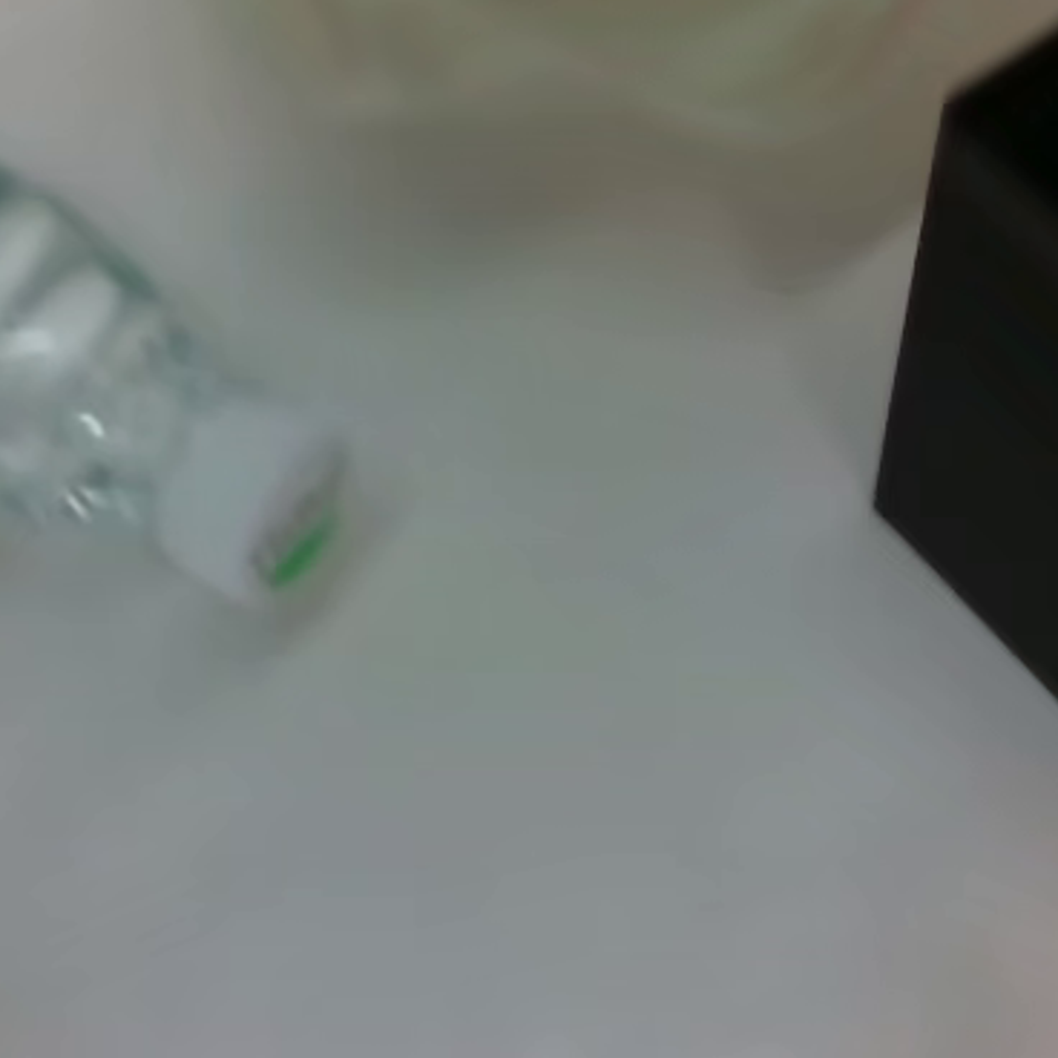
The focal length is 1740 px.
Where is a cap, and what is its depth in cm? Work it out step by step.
Position in the image: (245, 516)
Endpoints: (209, 582), (300, 416)
Size in the image = √((300 - 209)² + (582 - 416)²) = 189 px
True size ≈ 3.0 cm
Depth = focal length · true size / size in the image = 1740 · 3.0 / 189 = 27.6 cm
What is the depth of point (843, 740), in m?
0.279
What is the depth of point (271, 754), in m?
0.295
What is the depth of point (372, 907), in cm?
28.3
